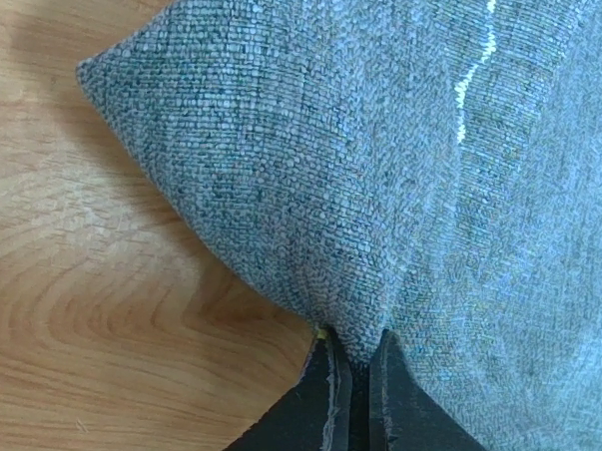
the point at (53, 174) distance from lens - 12.1 cm.
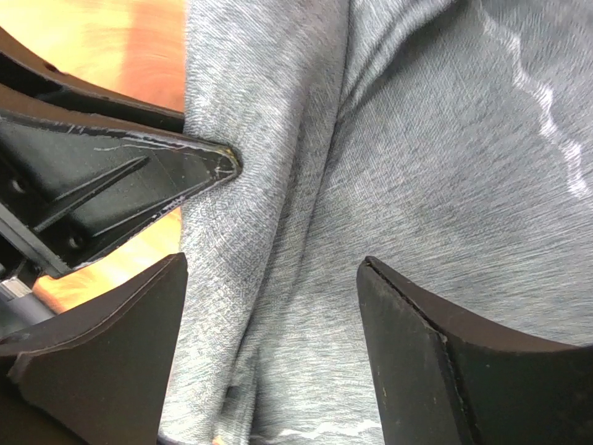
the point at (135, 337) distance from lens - 9.6 cm.
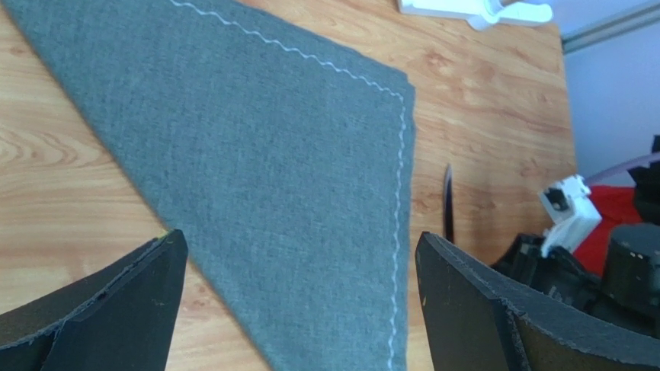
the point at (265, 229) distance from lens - 43.8 cm.
